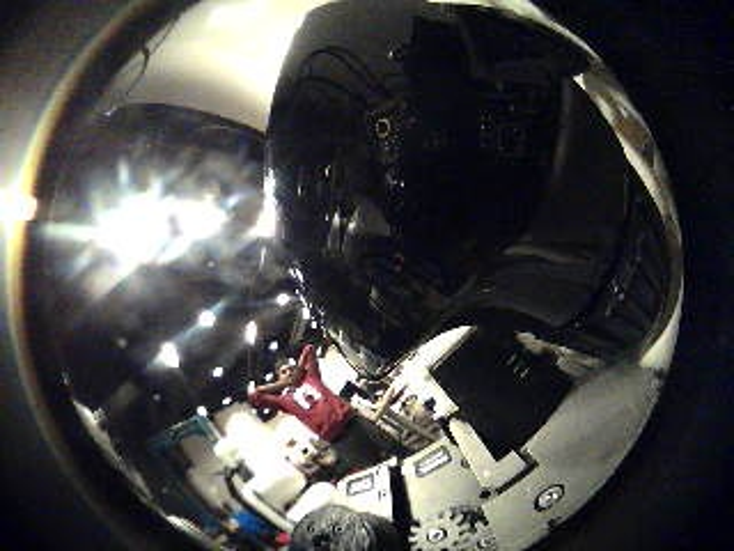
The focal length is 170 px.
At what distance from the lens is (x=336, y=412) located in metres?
1.017

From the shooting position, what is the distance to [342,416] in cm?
99.3

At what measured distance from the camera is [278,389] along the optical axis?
1.134 meters
